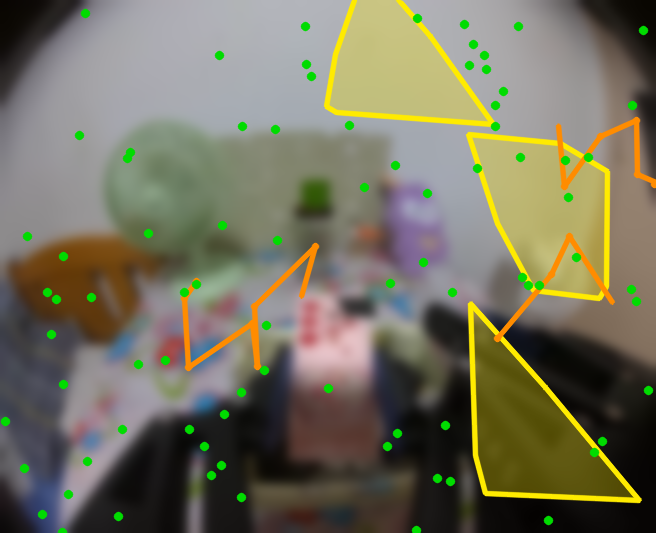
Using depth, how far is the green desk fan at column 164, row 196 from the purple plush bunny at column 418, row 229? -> 0.46 m
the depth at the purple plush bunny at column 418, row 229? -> 0.49 m
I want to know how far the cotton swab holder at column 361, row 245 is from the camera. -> 0.53 m
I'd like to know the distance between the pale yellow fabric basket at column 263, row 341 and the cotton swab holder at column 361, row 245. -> 0.35 m
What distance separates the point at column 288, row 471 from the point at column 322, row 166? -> 0.54 m
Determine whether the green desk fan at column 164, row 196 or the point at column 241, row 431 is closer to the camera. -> The point at column 241, row 431
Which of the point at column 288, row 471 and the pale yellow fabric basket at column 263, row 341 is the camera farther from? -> The pale yellow fabric basket at column 263, row 341
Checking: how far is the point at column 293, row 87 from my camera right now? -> 0.40 m
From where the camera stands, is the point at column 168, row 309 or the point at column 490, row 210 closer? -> The point at column 168, row 309
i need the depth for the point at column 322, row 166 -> 0.51 m
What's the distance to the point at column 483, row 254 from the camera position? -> 0.69 m
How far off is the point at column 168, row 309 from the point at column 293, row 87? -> 0.51 m
